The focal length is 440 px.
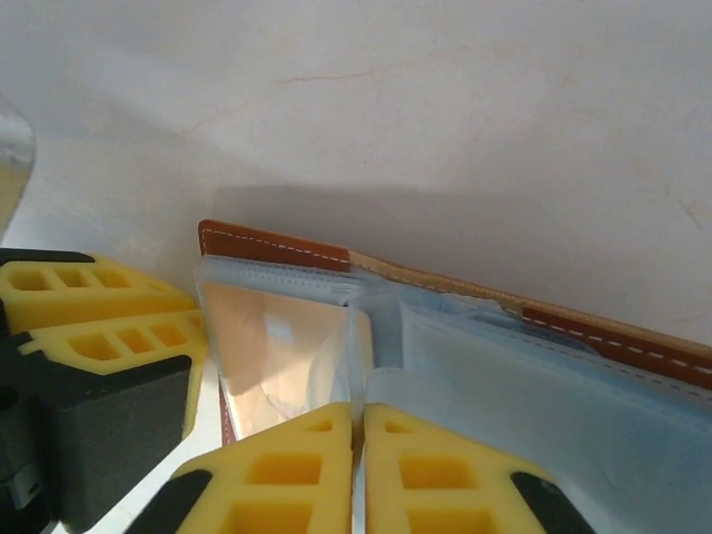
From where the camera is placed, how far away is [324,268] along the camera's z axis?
0.439ft

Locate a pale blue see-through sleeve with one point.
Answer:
[534,389]

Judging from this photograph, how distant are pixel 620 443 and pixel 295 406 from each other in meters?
0.087

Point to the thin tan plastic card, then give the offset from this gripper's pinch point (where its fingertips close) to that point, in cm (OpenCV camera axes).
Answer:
(279, 350), offset (-2.4, -0.8, 3.8)

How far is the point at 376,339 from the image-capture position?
12.0 cm

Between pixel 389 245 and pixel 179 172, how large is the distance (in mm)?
78

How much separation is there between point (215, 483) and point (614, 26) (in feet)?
0.428

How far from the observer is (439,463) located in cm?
7.1

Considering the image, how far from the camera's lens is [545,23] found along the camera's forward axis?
0.110 metres

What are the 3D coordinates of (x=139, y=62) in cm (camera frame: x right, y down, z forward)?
(-7.3, -7.0, 14.8)

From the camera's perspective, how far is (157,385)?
0.366 feet

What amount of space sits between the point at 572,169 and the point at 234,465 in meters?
0.106

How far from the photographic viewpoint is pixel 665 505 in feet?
0.317

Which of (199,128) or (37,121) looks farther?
(37,121)

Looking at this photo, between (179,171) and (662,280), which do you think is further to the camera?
(179,171)

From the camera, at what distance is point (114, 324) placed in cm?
12.0

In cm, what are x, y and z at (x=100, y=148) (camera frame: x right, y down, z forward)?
(-9.3, -4.4, 16.0)

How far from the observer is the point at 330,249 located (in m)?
0.137

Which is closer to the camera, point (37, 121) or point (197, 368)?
point (197, 368)
